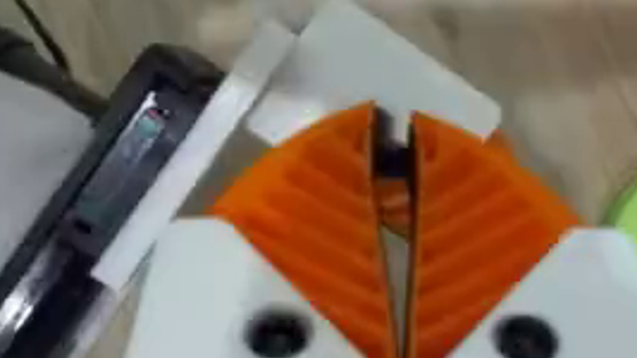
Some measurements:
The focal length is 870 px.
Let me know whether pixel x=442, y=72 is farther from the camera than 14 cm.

Yes

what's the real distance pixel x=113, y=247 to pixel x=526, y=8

23.3 cm

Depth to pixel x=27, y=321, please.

21.0 cm

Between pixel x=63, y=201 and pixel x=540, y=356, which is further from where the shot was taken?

Pixel x=63, y=201

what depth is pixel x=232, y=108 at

19.7 cm

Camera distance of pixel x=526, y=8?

36.9 cm

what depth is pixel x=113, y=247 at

20.1 cm

